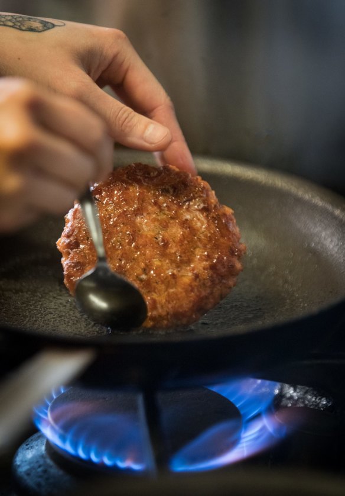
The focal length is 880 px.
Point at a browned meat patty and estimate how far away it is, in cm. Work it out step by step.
Location: (160, 241)
Endpoints: (77, 204), (234, 277)
Apparent size = sqrt((234 - 77)**2 + (277 - 204)**2) = 173 px
Physical size ~ 10.0 cm
Depth = focal length * physical size / apparent size = 880 * 10.0 / 173 = 50.9 cm
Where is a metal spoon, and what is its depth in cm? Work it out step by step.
Location: (106, 283)
Endpoints: (80, 199), (120, 328)
Apparent size = sqrt((120 - 80)**2 + (328 - 199)**2) = 135 px
Physical size ~ 7.2 cm
Depth = focal length * physical size / apparent size = 880 * 7.2 / 135 = 46.9 cm
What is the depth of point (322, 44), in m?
0.63
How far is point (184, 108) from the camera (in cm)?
69.0
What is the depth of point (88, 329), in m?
0.52
